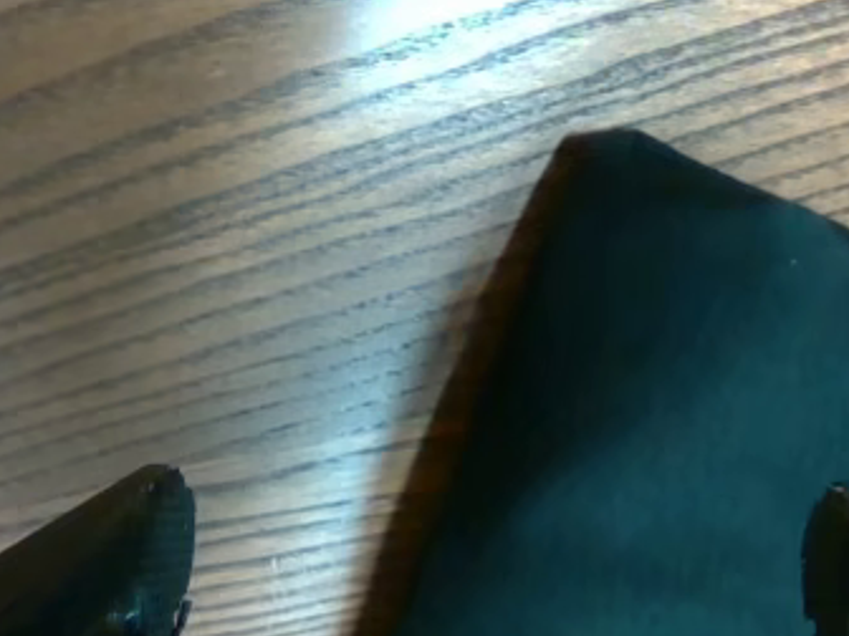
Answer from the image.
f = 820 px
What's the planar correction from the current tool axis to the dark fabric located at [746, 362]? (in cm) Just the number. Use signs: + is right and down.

5.8, 4.3

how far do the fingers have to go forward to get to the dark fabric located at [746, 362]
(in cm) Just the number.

8.9

